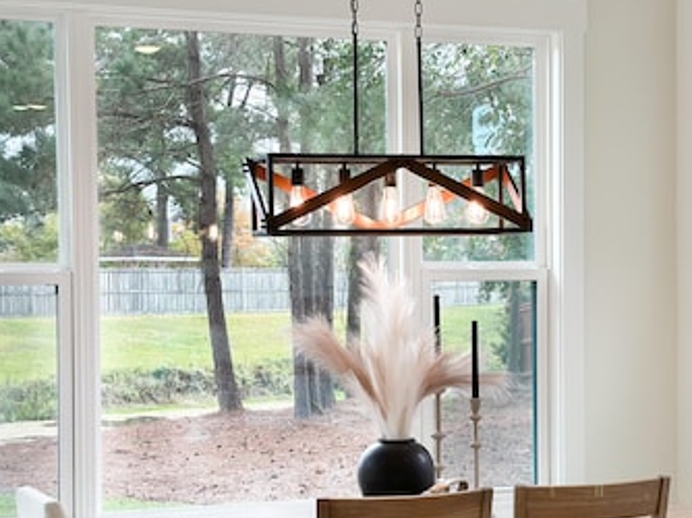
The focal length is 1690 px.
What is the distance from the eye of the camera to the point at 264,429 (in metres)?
5.76

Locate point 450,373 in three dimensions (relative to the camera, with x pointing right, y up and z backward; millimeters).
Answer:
(286, -315, -4604)

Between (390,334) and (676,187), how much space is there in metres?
1.96

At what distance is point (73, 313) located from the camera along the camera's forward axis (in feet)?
18.0

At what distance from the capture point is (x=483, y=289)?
6.00 m

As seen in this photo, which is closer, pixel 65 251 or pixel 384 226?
pixel 384 226

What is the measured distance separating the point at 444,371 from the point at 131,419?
1.41 meters

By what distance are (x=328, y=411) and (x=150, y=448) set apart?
2.06 feet

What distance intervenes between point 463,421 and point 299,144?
1134mm

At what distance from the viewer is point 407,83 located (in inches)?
232

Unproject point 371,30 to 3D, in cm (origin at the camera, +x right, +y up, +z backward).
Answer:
(9, 79, -583)

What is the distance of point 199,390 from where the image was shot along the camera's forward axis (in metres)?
5.68

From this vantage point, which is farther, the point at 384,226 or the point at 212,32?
the point at 212,32

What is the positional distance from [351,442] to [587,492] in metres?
1.89

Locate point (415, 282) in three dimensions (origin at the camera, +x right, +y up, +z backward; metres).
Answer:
(0.24, -0.08, -5.88)

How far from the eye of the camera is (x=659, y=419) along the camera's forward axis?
20.1 ft

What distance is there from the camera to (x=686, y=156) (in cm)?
607

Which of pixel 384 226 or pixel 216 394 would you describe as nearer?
pixel 384 226

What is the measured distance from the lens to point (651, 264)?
611 centimetres

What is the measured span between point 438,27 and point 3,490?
2120mm

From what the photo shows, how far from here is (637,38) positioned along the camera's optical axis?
240 inches
